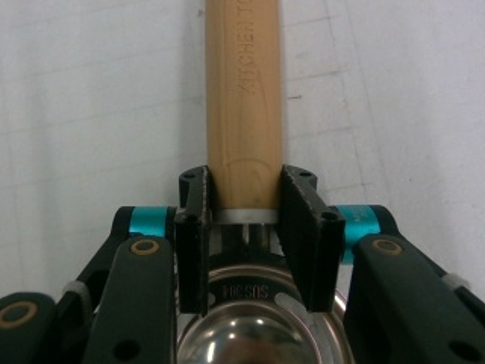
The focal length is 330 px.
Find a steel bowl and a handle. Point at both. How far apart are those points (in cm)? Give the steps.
Steel bowl: pixel (253, 325), depth ≈ 8.3 cm
Handle: pixel (243, 97), depth ≈ 8.6 cm
Gap in the image plane ≈ 5.8 cm
Depth gap = 8.6 − 8.3 = 0.3 cm
Straight-line distance = √(gap in the image plane² + depth gap²) = √(5.8² + 0.3²) = 5.8 cm
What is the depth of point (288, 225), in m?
0.083
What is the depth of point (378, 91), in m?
0.108
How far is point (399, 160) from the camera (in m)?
0.106
